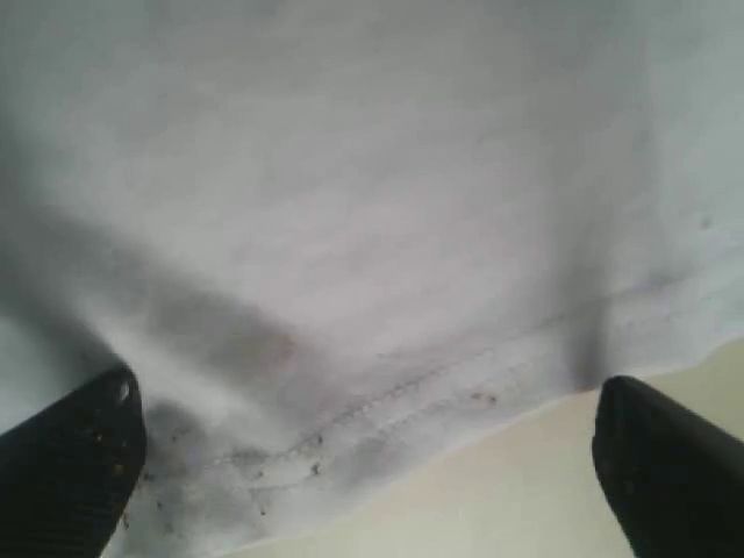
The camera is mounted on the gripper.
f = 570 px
[request] Please report the distance between the fingertips and the hem at [384, 407]. Report lengths in centimetres.
[reply] 1.8
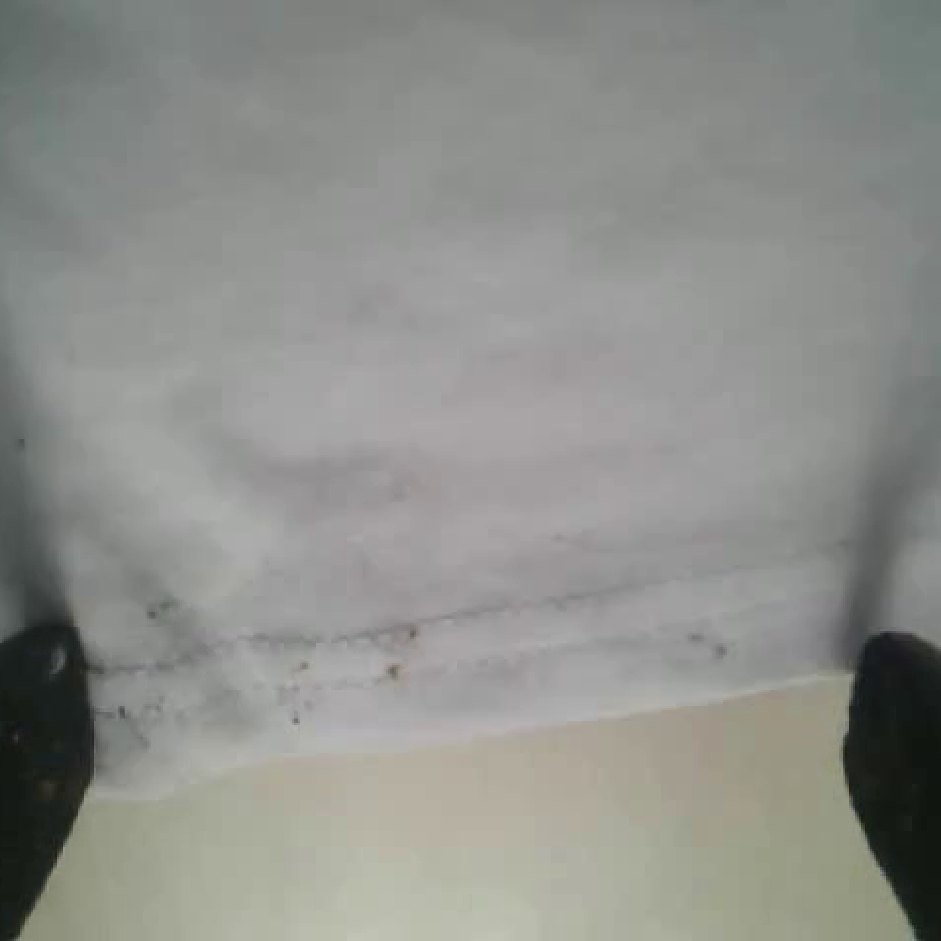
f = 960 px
[request] Please report the distance between the fingertips and the stitched hem at [436, 657]. Report lengths in centimetres.
[reply] 1.7
